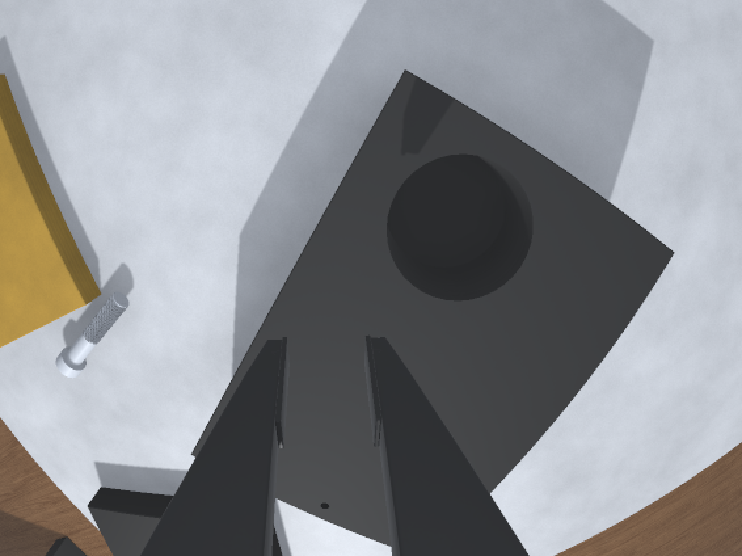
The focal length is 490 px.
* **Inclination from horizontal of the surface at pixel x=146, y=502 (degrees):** 90
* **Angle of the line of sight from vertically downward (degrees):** 19
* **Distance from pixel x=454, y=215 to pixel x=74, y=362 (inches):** 9.5
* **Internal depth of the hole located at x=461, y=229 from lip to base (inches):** 1.7
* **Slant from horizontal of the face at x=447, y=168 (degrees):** 0
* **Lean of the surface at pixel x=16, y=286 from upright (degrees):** 90
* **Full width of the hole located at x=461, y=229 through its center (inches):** 2.1
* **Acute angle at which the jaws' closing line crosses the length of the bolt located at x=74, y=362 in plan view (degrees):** 44
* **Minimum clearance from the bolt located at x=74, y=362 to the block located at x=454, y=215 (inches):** 2.9
